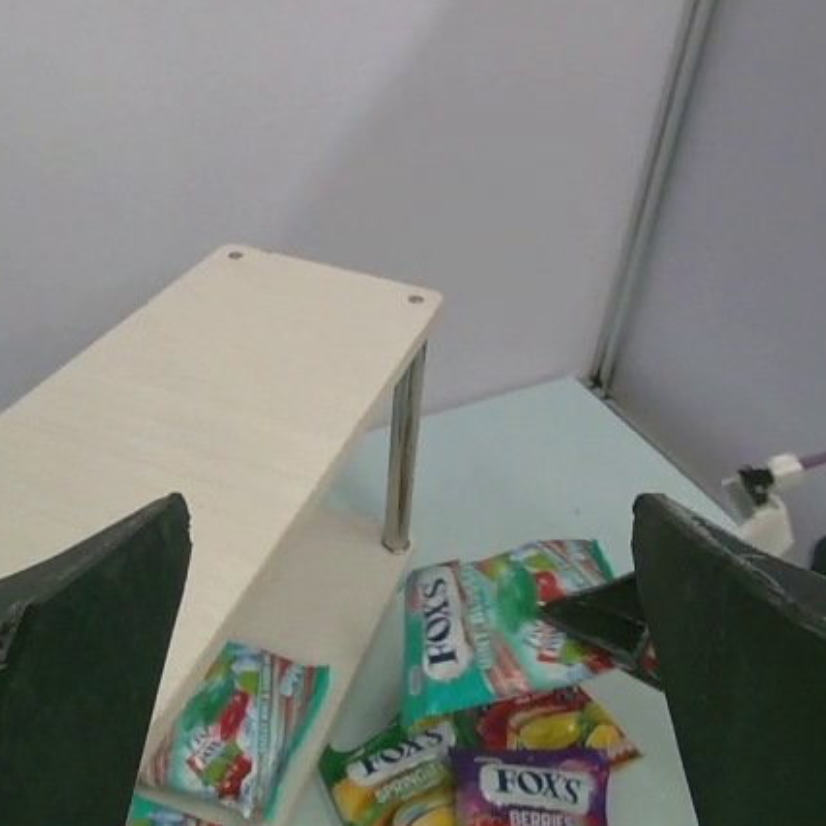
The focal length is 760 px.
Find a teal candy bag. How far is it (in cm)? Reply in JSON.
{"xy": [478, 647], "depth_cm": 51.5}
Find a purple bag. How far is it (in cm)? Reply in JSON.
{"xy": [531, 807], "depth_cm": 58.8}
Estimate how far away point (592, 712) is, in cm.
66.9
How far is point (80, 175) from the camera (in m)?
0.649
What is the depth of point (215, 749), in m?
0.557
